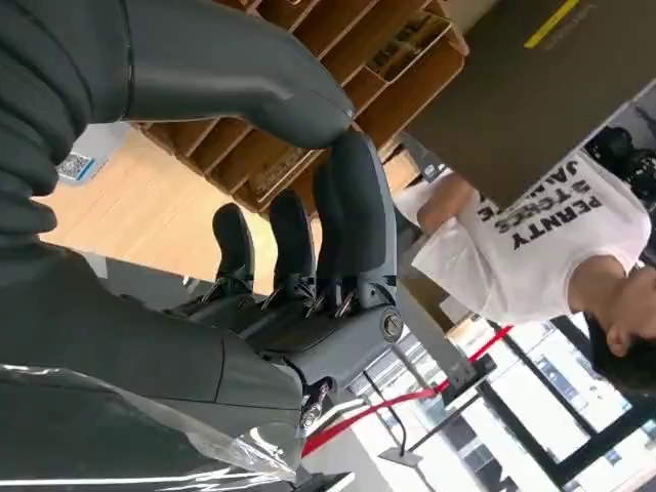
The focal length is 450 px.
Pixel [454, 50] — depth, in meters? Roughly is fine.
0.33 meters
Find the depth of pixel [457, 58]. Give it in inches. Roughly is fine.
13 inches
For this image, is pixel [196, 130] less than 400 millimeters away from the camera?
Yes
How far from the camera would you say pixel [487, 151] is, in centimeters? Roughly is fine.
41 centimeters
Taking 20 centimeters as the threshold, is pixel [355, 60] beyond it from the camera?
Yes
